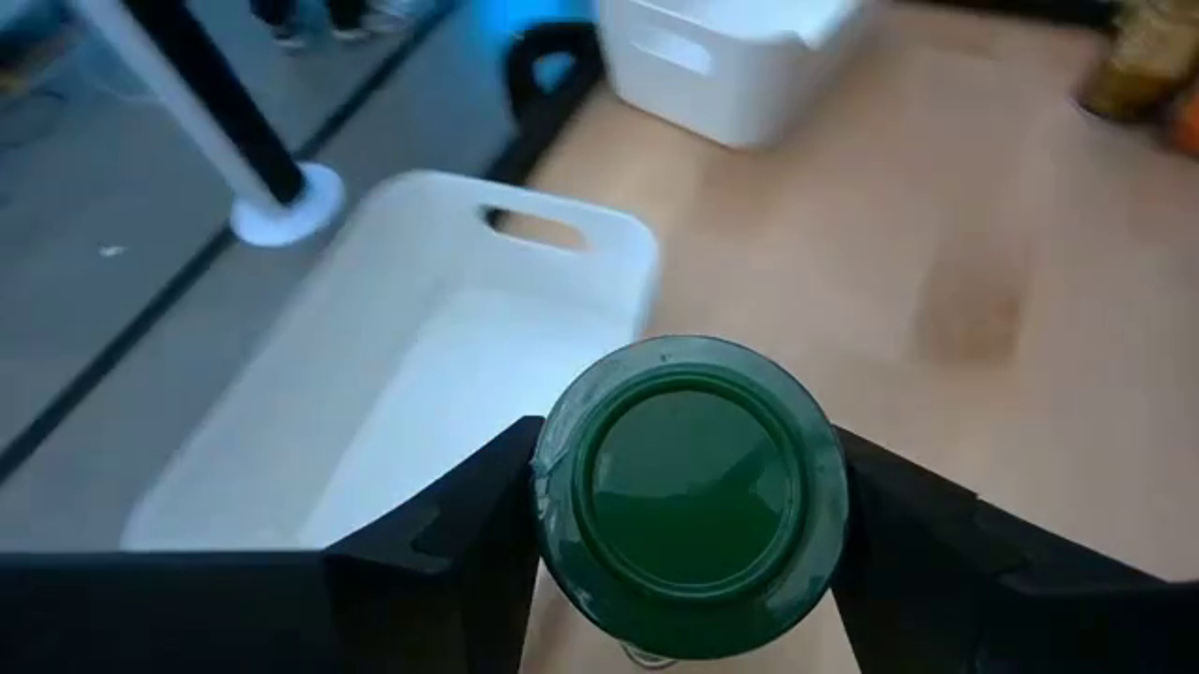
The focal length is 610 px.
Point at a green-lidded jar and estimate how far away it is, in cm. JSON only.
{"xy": [694, 495], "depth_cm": 8.2}
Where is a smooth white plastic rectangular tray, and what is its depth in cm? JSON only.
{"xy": [443, 326], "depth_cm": 32.9}
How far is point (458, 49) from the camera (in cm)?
190.2
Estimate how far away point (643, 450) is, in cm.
8.3
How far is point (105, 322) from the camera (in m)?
1.457
